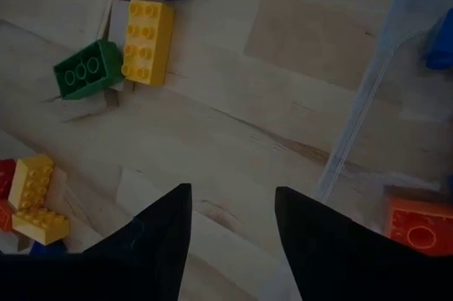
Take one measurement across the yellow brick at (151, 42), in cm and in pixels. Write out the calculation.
Physical size ≈ 3.6 cm
Opposite edges: (126, 40), (170, 45)
Apparent size = √((170 - 126)² + (45 - 40)²) = 44 px
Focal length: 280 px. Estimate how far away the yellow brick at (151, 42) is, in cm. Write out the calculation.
Depth = focal length × physical size / apparent size = 280 × 3.6 / 44 = 22.9 cm
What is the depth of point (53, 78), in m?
0.299
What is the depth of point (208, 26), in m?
0.222
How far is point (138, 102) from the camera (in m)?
0.265
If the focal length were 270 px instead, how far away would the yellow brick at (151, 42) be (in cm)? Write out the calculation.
Depth = focal length × physical size / apparent size = 270 × 3.6 / 44 = 22.1 cm
